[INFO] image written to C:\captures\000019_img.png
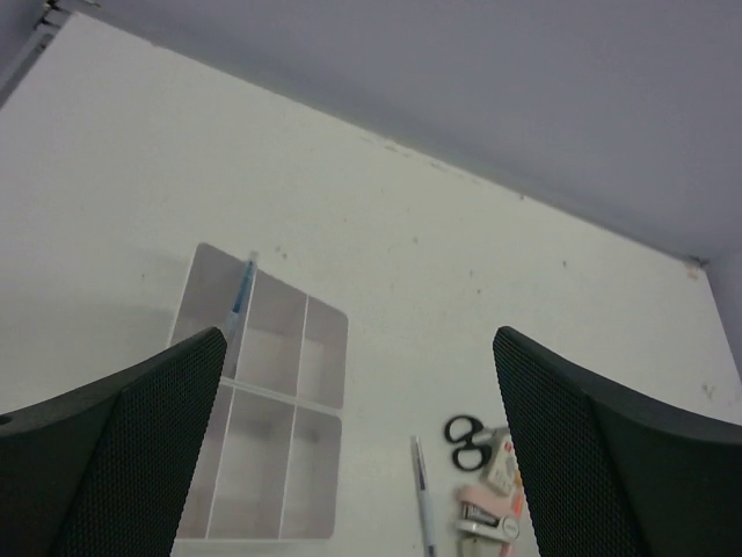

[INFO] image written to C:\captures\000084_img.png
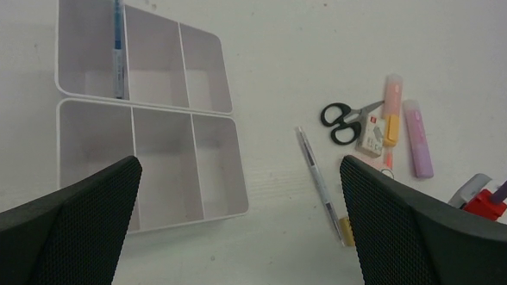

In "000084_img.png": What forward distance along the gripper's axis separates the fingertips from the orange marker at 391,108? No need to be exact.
25 centimeters
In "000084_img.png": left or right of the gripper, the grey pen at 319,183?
Right
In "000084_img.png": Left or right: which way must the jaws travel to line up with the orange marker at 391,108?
Right
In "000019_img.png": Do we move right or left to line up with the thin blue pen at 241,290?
Left
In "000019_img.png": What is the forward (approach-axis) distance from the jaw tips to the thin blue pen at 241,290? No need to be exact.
15 centimeters
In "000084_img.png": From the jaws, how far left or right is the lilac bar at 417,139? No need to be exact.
24 centimeters to the right
